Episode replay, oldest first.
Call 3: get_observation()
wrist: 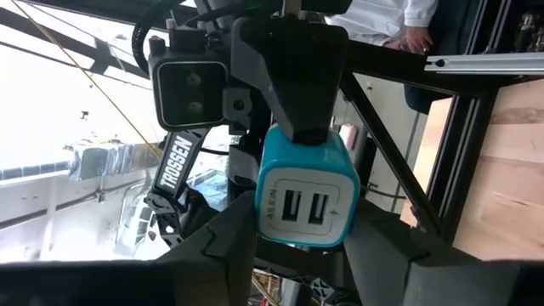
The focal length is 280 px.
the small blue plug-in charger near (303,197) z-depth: 8.7 centimeters.
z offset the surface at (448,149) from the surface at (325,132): 30.3 centimeters.
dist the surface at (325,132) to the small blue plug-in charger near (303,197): 2.5 centimeters.
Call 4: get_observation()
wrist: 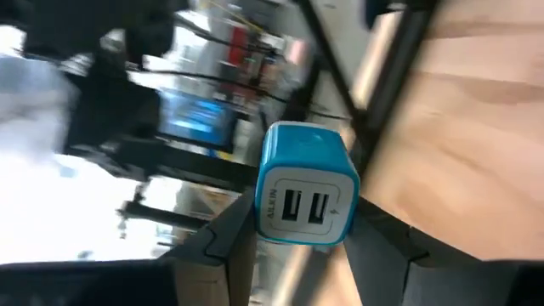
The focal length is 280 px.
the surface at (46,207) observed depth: 257.7 centimeters.
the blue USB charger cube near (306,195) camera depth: 8.8 centimeters.
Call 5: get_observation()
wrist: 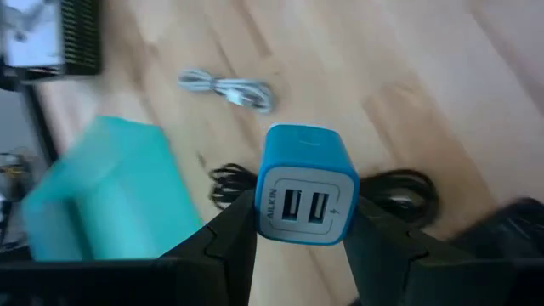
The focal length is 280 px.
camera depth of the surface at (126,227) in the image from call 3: 270.9 centimeters.
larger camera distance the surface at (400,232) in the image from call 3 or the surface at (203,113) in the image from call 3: The surface at (203,113) in the image from call 3.
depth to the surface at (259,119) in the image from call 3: 18.9 centimeters.
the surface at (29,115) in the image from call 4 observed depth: 210.0 centimeters.
